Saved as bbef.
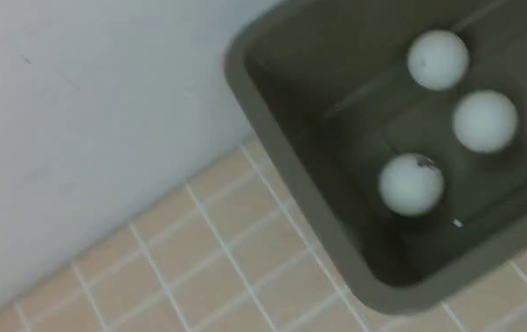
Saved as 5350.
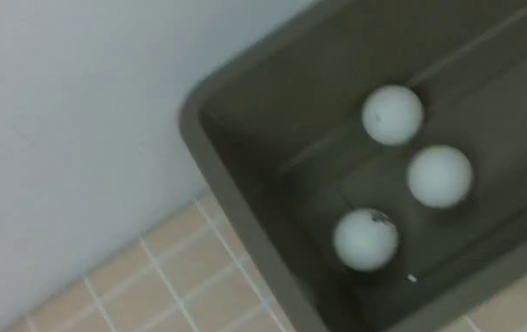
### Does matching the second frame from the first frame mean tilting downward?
No.

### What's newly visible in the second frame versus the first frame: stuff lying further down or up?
Up.

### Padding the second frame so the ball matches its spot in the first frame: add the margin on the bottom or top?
Bottom.

